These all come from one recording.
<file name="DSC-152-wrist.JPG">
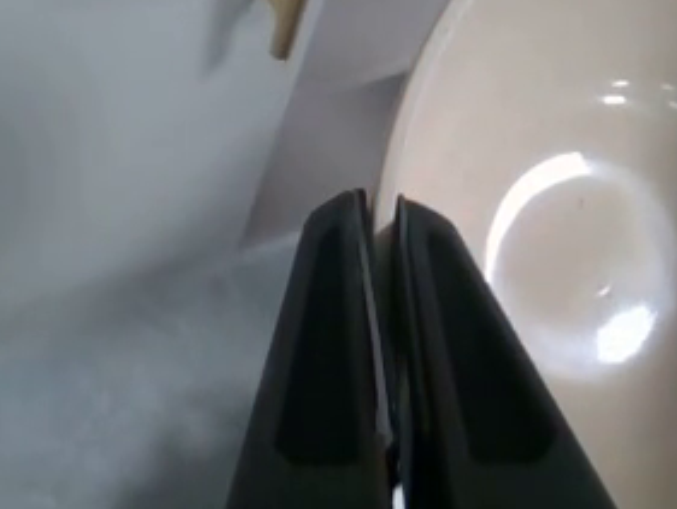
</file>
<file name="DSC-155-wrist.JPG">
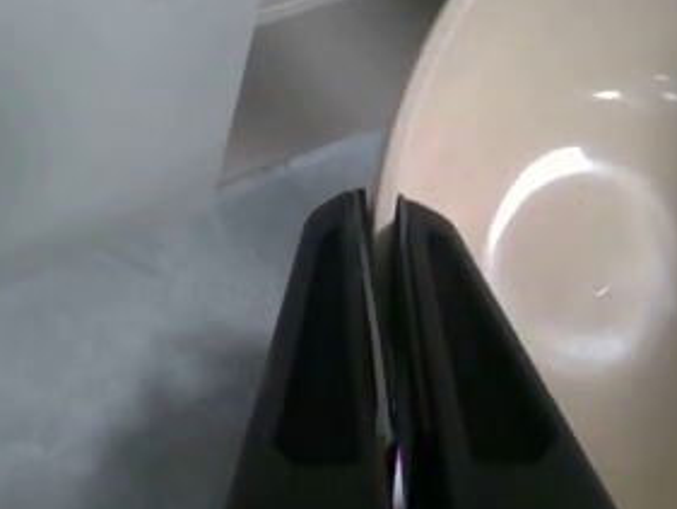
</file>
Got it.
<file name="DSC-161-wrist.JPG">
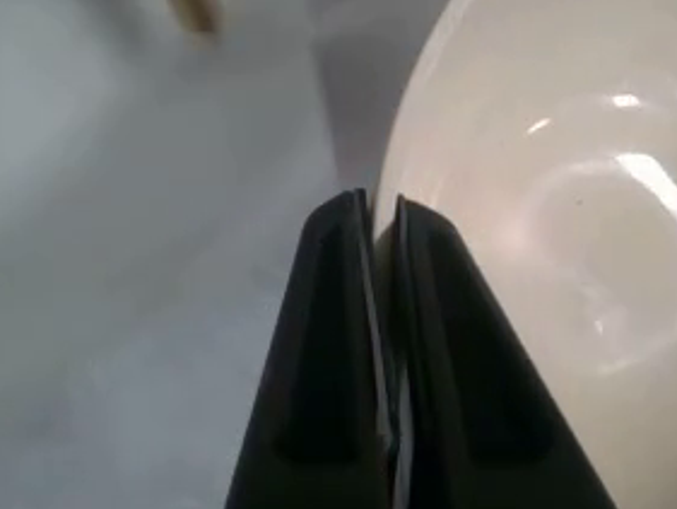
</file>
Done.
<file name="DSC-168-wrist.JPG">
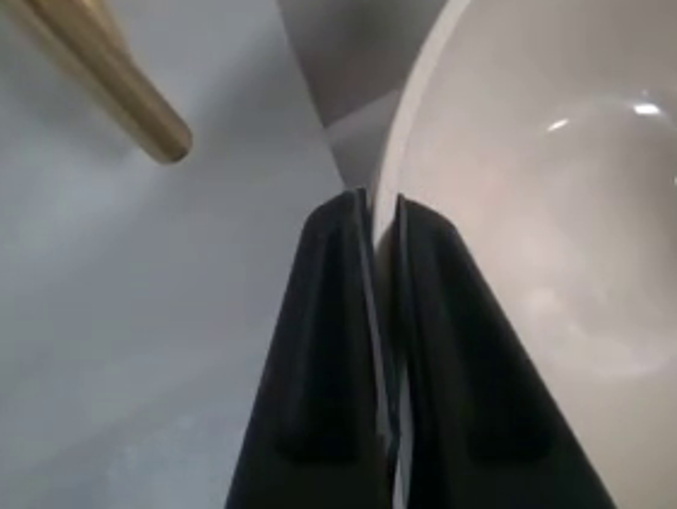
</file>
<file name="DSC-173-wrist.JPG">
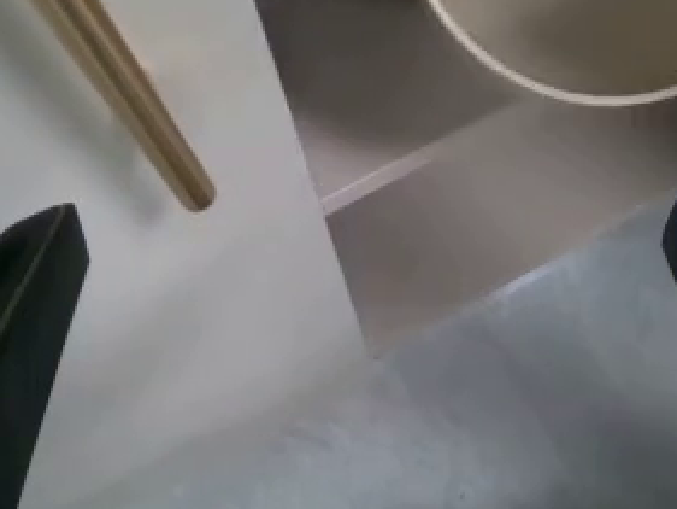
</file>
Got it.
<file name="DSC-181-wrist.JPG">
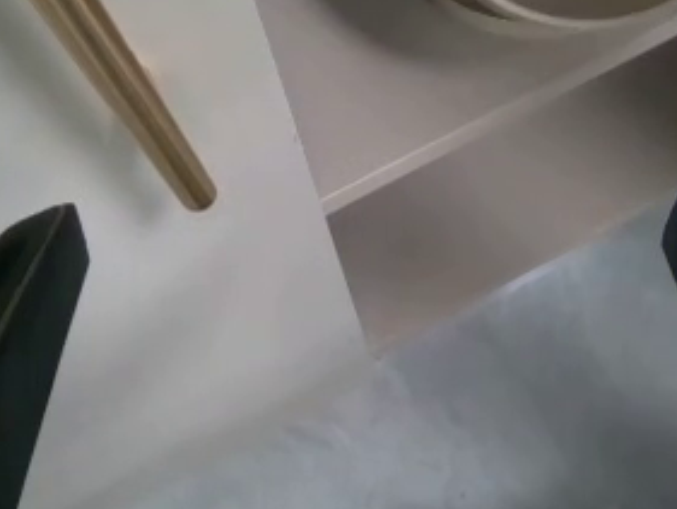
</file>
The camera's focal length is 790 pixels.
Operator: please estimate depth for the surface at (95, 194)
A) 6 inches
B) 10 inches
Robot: B) 10 inches
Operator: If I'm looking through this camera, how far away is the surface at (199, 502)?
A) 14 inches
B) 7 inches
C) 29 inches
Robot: C) 29 inches
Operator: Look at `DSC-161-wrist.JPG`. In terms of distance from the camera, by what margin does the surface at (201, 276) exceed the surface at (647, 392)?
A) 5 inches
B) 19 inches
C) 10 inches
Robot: B) 19 inches
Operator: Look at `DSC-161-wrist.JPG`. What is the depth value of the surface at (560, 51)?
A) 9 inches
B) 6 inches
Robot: B) 6 inches
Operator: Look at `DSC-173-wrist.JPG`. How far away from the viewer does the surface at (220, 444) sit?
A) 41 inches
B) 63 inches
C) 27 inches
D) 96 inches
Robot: C) 27 inches
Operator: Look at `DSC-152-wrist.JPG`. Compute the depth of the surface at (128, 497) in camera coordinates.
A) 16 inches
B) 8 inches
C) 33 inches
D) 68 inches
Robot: C) 33 inches
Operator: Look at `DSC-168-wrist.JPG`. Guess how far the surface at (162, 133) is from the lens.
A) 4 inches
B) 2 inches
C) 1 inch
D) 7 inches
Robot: D) 7 inches
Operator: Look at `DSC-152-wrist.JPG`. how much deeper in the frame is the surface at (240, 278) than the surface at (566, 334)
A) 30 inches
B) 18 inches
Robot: A) 30 inches
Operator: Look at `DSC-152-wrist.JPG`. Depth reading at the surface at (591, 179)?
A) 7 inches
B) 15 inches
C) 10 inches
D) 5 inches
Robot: A) 7 inches
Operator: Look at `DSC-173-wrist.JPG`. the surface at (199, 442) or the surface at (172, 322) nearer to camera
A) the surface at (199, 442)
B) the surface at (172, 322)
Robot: B) the surface at (172, 322)
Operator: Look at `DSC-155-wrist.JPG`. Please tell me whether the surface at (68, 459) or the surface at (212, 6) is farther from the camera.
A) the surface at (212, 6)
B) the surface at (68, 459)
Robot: B) the surface at (68, 459)
